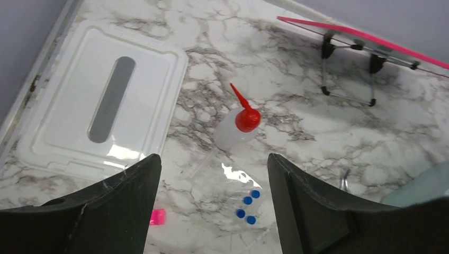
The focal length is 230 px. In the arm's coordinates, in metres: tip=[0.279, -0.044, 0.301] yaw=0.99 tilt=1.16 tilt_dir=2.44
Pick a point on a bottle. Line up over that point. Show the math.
Bottle: at (236, 129)
Spot straight below the gripper: (180, 181)
Offset right in the picture ≈ 0.074 m
Offset up in the picture ≈ 0.074 m
Picture right, in the arm's axes = (cos(yaw), sin(yaw)) = (cos(0.99), sin(0.99)) = (0.549, 0.836)
Picture up, in the arm's axes = (-sin(yaw), cos(yaw)) = (-0.836, 0.549)
Move = offset right · picture right + offset up · picture up = 0.074 · (0.549, 0.836) + 0.074 · (-0.836, 0.549) = (-0.021, 0.102) m
New position = tip + move = (0.279, -0.044) + (-0.021, 0.102) = (0.258, 0.058) m
Length of the move = √((-0.021)² + 0.102²) = 0.104 m
Lined up before the move (within 0.02 m)? 0.104 ≥ 0.02, so no
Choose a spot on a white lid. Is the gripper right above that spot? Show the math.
White lid: at (98, 124)
Spot straight below the gripper: (180, 181)
Offset right in the picture ≈ -0.144 m
Offset up in the picture ≈ 0.093 m
Picture right, in the arm's axes = (cos(yaw), sin(yaw)) = (cos(0.99), sin(0.99)) = (0.549, 0.836)
Picture up, in the arm's axes = (-sin(yaw), cos(yaw)) = (-0.836, 0.549)
Move = offset right · picture right + offset up · picture up = -0.144 · (0.549, 0.836) + 0.093 · (-0.836, 0.549) = (-0.157, -0.069) m
New position = tip + move = (0.279, -0.044) + (-0.157, -0.069) = (0.122, -0.113) m
Length of the move = √((-0.157)² + (-0.069)²) = 0.171 m
Lined up (within 0.02 m)? 0.171 ≥ 0.02, so no
